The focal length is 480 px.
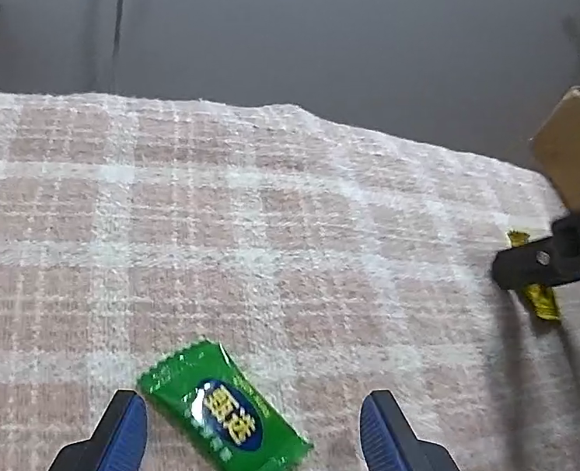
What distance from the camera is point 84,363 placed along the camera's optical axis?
114 mm

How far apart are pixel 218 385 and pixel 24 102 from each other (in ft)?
0.45

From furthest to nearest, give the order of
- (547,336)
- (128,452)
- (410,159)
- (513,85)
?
(513,85)
(410,159)
(547,336)
(128,452)

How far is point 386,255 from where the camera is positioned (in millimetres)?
184

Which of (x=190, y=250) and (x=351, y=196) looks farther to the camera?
(x=351, y=196)

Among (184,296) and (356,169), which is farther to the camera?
(356,169)

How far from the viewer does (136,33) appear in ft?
1.79

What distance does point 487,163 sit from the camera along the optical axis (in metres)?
0.28

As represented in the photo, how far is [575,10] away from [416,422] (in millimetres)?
765

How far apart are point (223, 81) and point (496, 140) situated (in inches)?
19.70

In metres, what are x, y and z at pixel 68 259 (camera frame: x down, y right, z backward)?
(0.007, -0.066, -0.132)

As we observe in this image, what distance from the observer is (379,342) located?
155mm

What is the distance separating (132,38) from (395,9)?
345mm

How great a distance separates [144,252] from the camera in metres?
0.14

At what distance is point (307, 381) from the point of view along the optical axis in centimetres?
13.6

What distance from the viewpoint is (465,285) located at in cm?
19.1

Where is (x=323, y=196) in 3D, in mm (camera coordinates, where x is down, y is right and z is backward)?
(-16, 13, -191)

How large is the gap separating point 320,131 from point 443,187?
0.07 metres

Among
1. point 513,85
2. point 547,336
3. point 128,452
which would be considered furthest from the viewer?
point 513,85

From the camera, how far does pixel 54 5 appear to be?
0.49 meters

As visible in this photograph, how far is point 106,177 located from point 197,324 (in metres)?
0.06

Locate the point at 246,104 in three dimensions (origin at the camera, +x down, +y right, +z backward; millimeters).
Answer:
(-187, -59, -661)

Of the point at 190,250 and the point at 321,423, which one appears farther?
the point at 190,250
